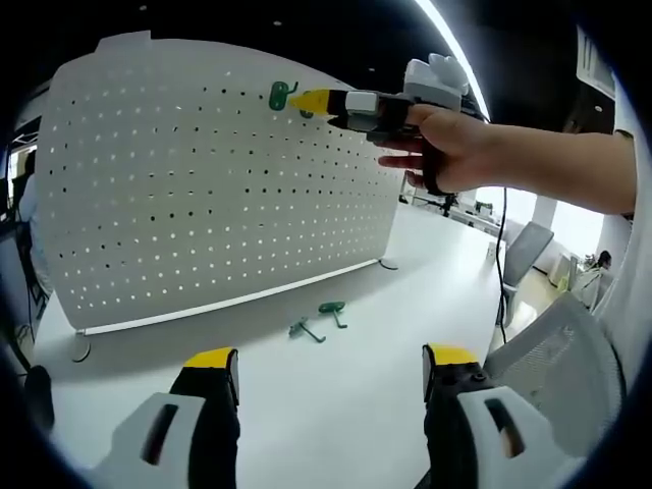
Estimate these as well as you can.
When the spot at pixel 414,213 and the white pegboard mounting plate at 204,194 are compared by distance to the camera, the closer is the white pegboard mounting plate at 204,194.
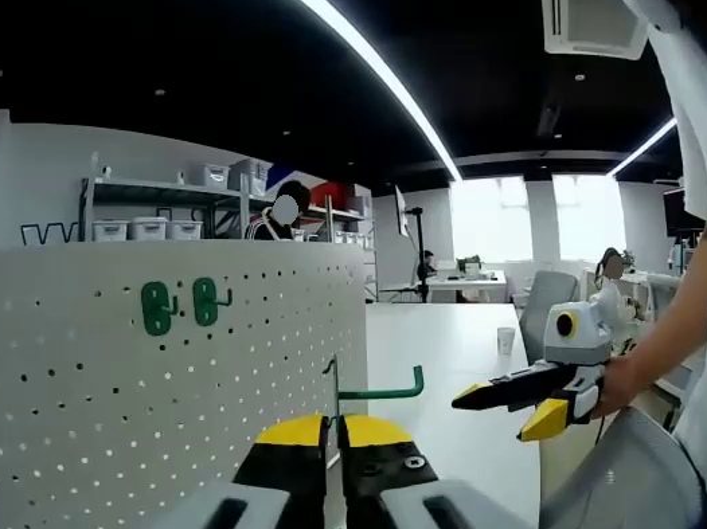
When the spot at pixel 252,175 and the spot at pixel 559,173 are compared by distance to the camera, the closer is the spot at pixel 252,175.
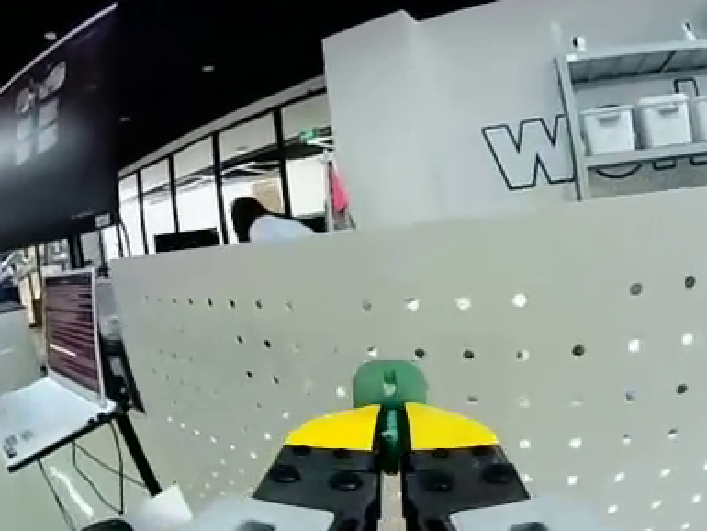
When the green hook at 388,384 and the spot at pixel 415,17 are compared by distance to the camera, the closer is the green hook at 388,384.
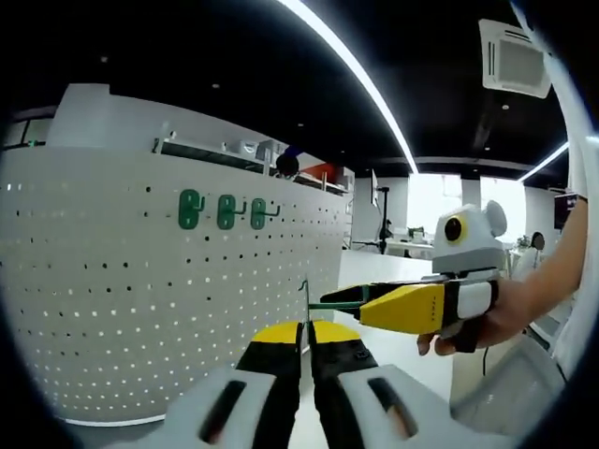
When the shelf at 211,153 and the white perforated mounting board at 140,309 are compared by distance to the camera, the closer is the white perforated mounting board.
